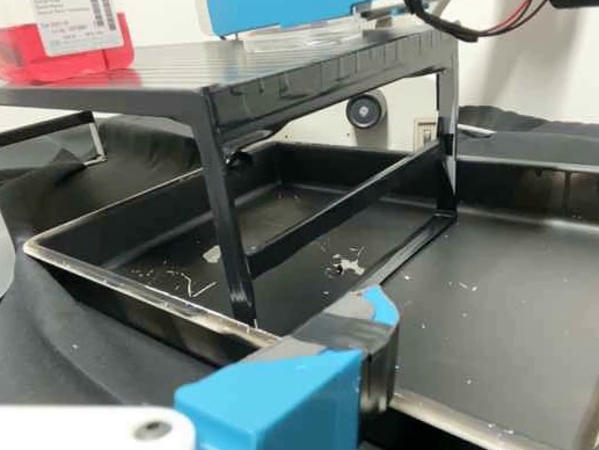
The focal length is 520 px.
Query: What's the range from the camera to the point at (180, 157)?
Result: 27.0 in
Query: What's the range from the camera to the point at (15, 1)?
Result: 12.1 in
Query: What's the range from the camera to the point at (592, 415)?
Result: 8.9 in
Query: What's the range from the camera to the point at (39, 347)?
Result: 12.6 in
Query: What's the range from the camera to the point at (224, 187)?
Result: 8.9 in
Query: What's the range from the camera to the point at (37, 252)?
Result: 14.4 in
